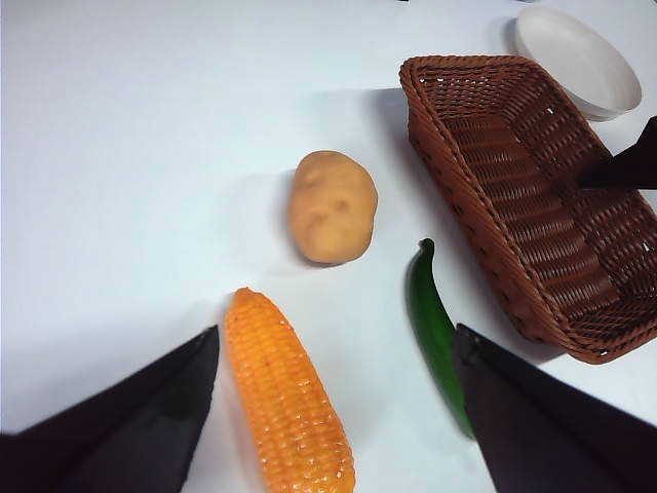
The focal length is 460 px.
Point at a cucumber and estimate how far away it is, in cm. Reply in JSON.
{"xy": [436, 333], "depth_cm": 33.0}
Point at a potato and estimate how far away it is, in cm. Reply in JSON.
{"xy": [331, 205], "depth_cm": 30.7}
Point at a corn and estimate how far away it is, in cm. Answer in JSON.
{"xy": [288, 394], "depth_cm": 24.1}
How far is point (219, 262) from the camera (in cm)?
32.8
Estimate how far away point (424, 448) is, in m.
0.307
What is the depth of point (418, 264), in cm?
37.2
